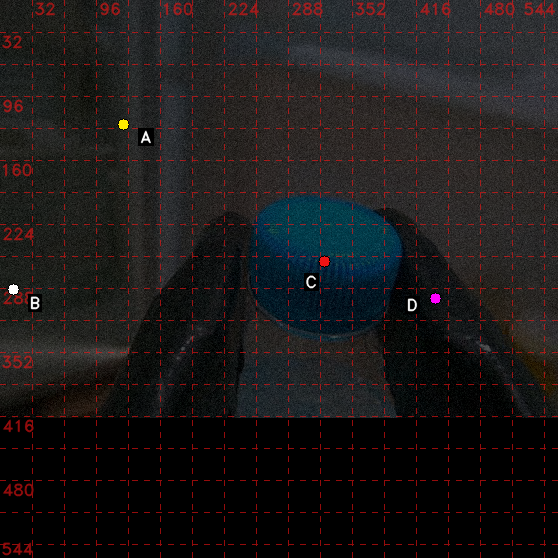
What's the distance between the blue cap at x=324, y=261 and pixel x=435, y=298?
~20 mm
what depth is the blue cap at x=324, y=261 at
~63 mm
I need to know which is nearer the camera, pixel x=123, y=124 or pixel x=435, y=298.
Pixel x=435, y=298
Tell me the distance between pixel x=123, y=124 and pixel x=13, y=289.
~246 mm
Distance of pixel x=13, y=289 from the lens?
~381 mm
